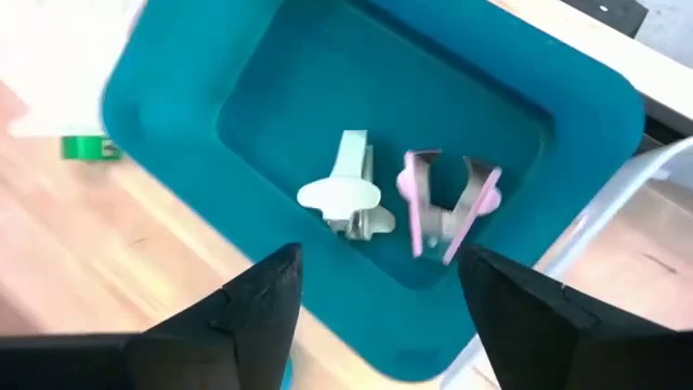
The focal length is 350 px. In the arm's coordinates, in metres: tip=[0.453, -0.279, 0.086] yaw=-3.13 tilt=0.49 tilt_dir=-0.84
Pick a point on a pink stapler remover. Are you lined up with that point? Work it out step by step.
Pink stapler remover: pixel (430, 221)
Where the gripper would land: (419, 235)
Error right in the picture: about 0.005 m
Error up in the picture: about 0.007 m
Picture right, in the arm's axes = (cos(yaw), sin(yaw)) = (cos(-3.13), sin(-3.13)) = (-1.000, -0.012)
Picture up, in the arm's axes = (-sin(yaw), cos(yaw)) = (0.012, -1.000)
Move = error right * picture right + error up * picture up = 0.005 * (-1.000, -0.012) + 0.007 * (0.012, -1.000) = (-0.005, -0.007) m
Target = tip + move = (0.453, -0.279) + (-0.005, -0.007) = (0.448, -0.286) m
Length of the move = sqrt((-0.005)^2 + (-0.007)^2) = 0.009 m
Lined up (within 0.02 m)? 0.009 < 0.02, so yes
